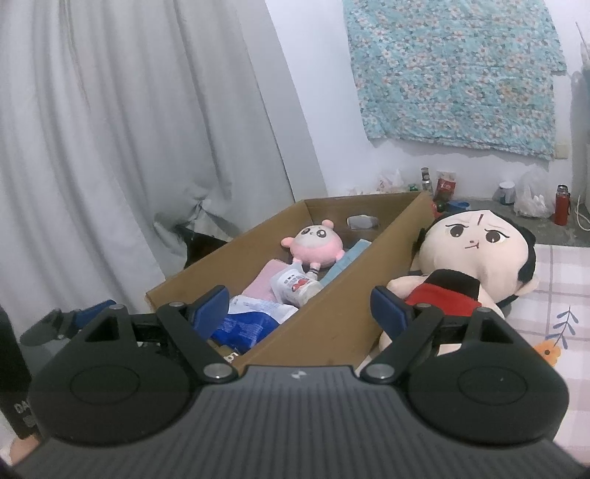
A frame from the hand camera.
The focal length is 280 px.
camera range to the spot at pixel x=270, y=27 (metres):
1.20
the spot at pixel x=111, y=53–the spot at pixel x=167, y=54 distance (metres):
0.35
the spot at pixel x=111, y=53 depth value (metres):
1.04
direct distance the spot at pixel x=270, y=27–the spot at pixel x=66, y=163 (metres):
1.26
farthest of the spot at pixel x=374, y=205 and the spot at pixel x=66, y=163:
spot at pixel x=66, y=163
